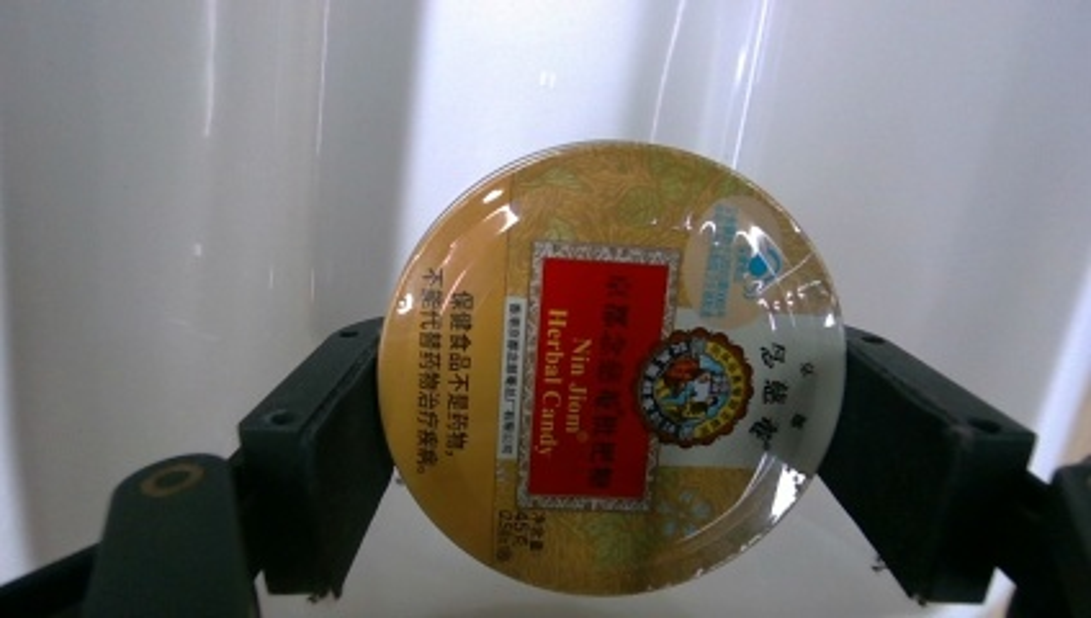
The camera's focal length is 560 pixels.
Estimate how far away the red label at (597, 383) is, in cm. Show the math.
Actual size ≈ 3.4 cm
Edges: (590, 496), (605, 262)
Size in the image = √((605 − 590)² + (496 − 262)²) = 234 px
Distance from the camera = focal length × actual size / size in the image = 560 × 3.4 / 234 = 8.1 cm
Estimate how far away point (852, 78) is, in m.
0.217
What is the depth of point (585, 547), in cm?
8.2
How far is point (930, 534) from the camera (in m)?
0.068
